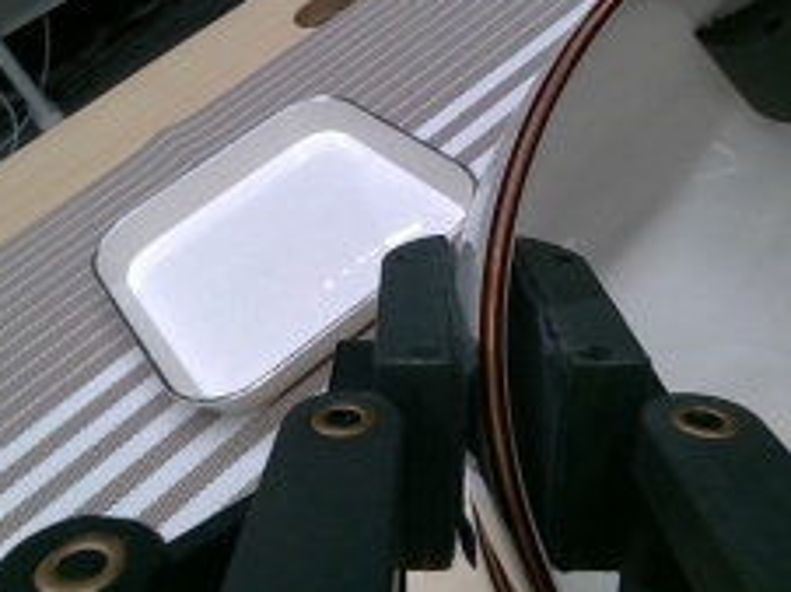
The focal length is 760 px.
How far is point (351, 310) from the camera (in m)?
0.29
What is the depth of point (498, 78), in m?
0.40
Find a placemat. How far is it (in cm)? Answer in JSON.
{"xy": [1, 422], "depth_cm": 33.1}
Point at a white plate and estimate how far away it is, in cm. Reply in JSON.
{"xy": [239, 260], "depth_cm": 35.6}
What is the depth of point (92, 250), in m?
0.40
